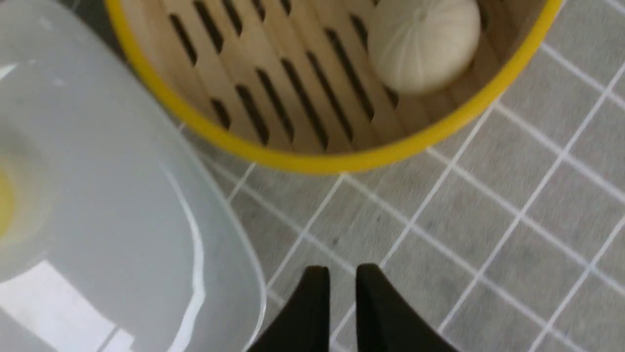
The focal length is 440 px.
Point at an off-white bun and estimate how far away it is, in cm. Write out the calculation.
Location: (423, 44)
Endpoints: (367, 47), (476, 47)
Apparent span = 476 - 367 = 109 px
True span: about 5.2 cm
Depth = focal length * true span / apparent span = 440 * 5.2 / 109 = 21.0 cm
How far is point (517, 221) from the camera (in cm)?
26.0
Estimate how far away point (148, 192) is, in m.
0.269
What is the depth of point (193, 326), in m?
0.265
